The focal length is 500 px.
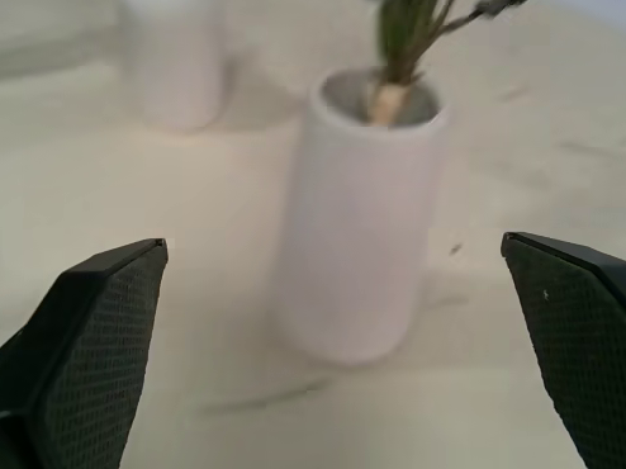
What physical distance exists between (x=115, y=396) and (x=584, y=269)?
73mm

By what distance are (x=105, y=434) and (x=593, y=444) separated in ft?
0.234

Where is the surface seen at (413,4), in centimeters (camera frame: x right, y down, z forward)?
(3.6, -8.3, 17.5)

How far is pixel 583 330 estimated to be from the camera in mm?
77

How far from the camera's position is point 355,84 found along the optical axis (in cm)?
21.6

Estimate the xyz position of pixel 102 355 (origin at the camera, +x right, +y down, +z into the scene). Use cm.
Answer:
(-3.0, 1.7, 7.0)

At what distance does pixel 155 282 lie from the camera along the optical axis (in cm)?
9.6

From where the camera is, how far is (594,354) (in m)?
0.074

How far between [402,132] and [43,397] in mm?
155

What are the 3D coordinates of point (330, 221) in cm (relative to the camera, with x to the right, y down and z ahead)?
(0.7, -0.6, 21.6)

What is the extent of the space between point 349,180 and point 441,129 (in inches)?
1.63

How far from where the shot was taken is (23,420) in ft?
0.179

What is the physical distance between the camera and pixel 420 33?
0.186m

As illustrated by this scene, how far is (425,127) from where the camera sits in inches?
7.42

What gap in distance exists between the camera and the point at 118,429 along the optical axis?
0.076 m

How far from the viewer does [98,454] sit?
0.226 ft
